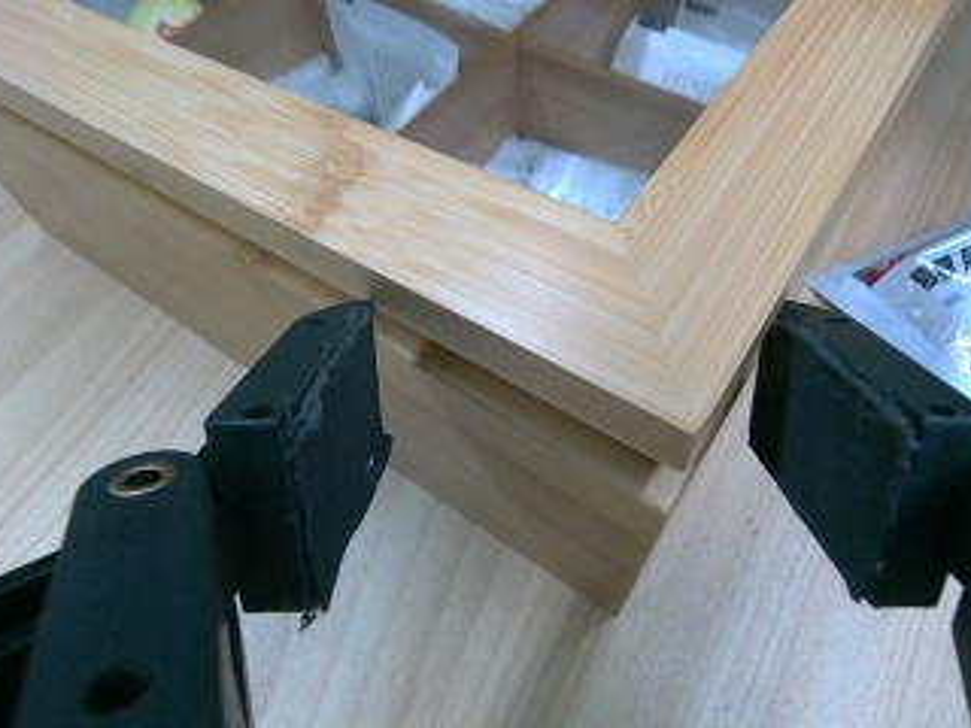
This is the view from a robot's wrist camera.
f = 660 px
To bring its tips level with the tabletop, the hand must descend 69 mm.
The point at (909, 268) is 16 mm above the tabletop.
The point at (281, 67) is 56 mm above the tabletop.
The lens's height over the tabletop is 165 mm.
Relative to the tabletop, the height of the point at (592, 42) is 55 mm.
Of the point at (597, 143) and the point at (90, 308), the point at (90, 308) is lower.
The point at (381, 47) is 64 mm above the tabletop.
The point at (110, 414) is 0 mm above the tabletop.
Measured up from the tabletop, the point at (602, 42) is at 53 mm.
